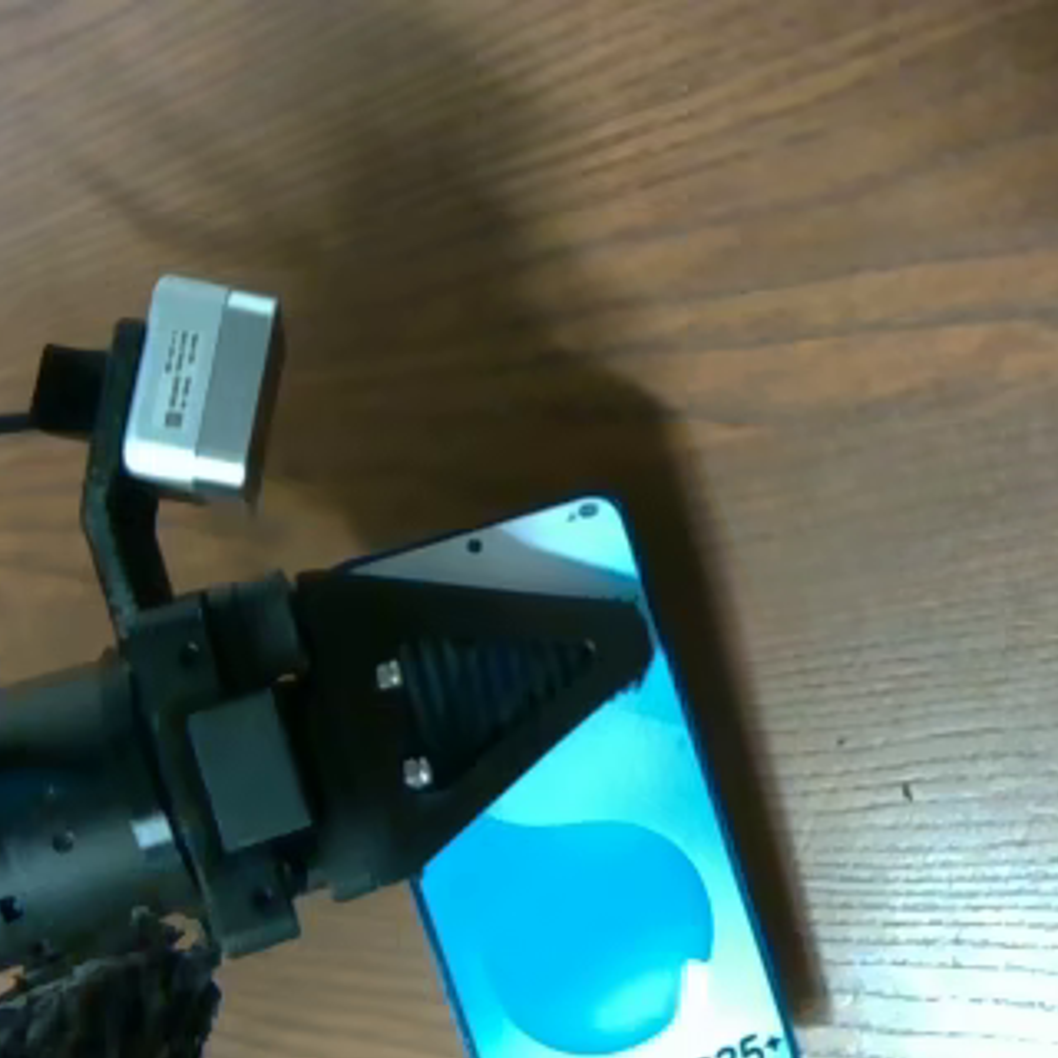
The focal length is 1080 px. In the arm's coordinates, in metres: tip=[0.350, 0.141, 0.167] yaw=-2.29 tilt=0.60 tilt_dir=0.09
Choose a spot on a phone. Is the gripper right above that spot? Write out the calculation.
Phone: at (580, 897)
Spot straight below the gripper: (1015, 722)
Error right in the picture ≈ -0.094 m
Error up in the picture ≈ -0.043 m
Picture right, in the arm's axes = (cos(yaw), sin(yaw)) = (cos(-2.29), sin(-2.29)) = (-0.659, -0.752)
Picture up, in the arm's axes = (-sin(yaw), cos(yaw)) = (0.752, -0.659)
Move = error right × picture right + error up × picture up = -0.094 × (-0.659, -0.752) + (-0.043) × (0.752, -0.659) = (0.030, 0.099) m
Goal = tip + move = (0.350, 0.141) + (0.030, 0.099) = (0.380, 0.240) m
Length of the move = √(0.030² + 0.099²) = 0.103 m
Lined up (within 0.02 m)? 0.103 ≥ 0.02, so no
